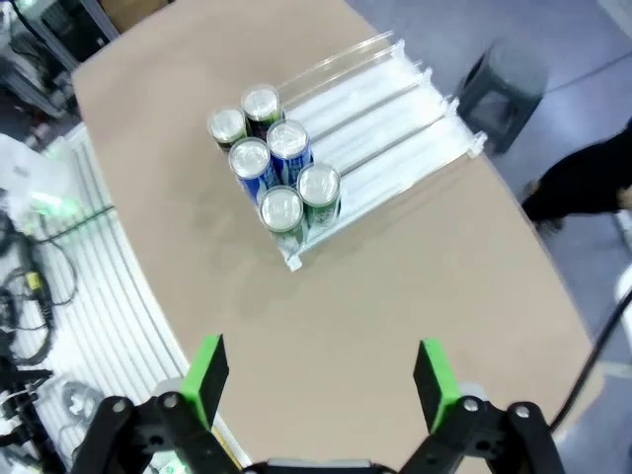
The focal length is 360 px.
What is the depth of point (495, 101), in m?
1.509
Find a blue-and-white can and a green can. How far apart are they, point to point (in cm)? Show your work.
Blue-and-white can: at (249, 157), depth ≈ 41.9 cm
Green can: at (319, 180), depth ≈ 41.4 cm
Gap across the image ≈ 9.0 cm
Depth gap = 41.9 - 41.4 = 0.5 cm
Distance = √(gap across the image² + depth gap²) = √(9.0² + 0.5²) = 9.0 cm
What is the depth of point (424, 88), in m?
0.575
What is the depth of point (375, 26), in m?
1.620
